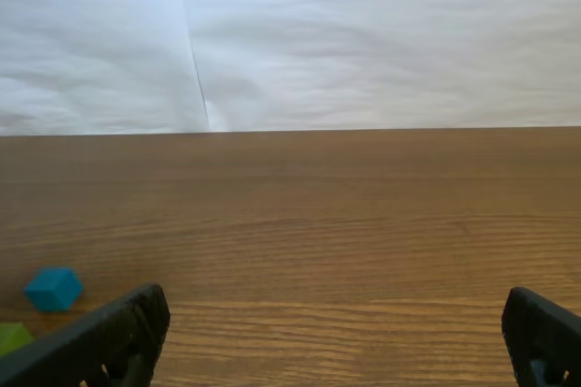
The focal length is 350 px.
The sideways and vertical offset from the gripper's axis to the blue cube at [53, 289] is 24 cm left and 14 cm down.
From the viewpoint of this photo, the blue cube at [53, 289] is 30 cm away.
